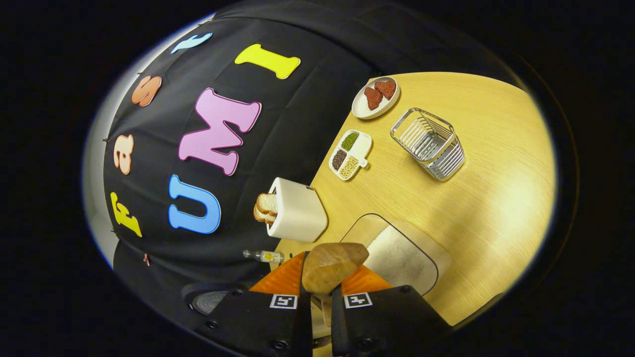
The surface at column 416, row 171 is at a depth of 27.2 centimetres.
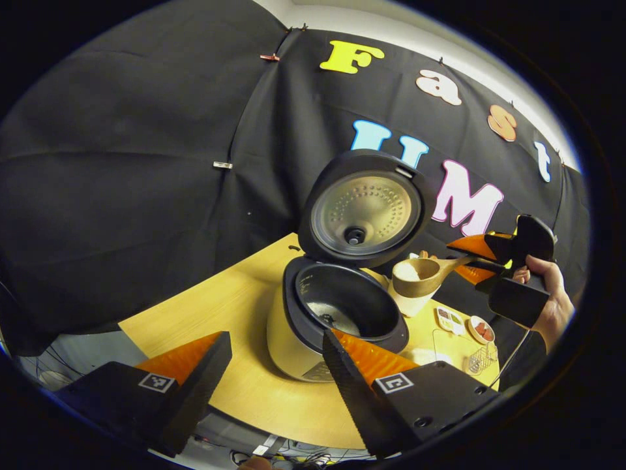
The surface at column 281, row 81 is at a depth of 76.8 centimetres.
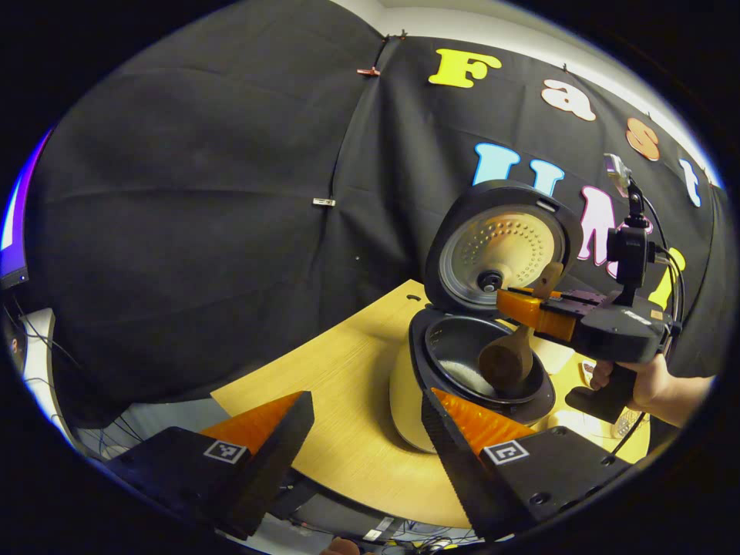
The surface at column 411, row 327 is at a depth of 35.6 centimetres.
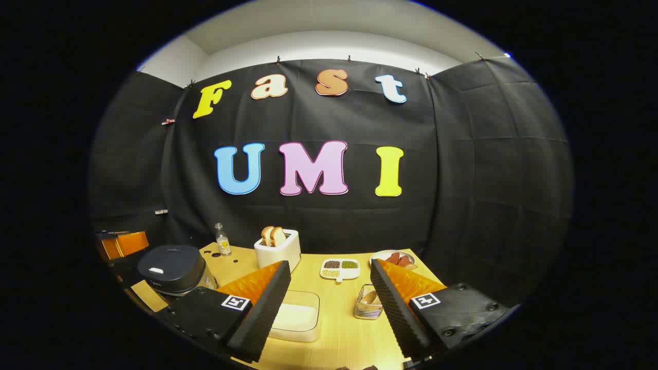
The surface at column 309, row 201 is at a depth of 84.0 centimetres.
